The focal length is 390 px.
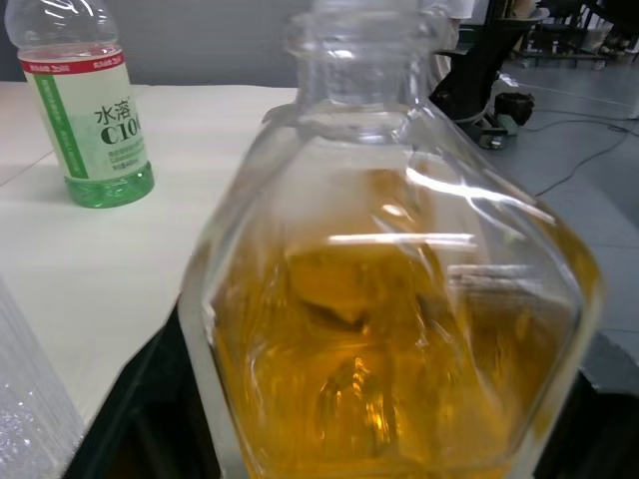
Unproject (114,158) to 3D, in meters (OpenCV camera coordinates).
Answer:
(-0.149, -0.058, 0.282)

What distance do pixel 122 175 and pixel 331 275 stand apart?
0.265 metres

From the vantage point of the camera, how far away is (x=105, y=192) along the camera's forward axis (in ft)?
0.960

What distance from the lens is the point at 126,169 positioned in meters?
0.291

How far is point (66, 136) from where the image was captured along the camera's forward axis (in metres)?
0.271

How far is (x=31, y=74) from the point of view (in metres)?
0.254

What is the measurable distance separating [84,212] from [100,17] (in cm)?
13.5

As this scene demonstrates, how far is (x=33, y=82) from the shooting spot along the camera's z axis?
0.846 ft

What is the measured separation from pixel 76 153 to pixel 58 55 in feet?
0.209

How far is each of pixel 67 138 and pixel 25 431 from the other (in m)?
0.221

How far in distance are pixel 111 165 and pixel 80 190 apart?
3.3cm

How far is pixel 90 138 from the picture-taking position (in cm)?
27.0

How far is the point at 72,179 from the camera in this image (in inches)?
11.36

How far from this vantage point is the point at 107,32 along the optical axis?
0.253m

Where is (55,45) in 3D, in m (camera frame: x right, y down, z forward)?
(-0.165, -0.120, 0.243)

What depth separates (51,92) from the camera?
0.841 feet

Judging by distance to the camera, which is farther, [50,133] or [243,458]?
[50,133]

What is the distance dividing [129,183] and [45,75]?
8.5 cm

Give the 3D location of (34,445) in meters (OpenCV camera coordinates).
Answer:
(-0.087, 0.063, 0.118)

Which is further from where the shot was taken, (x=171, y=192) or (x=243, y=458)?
(x=171, y=192)
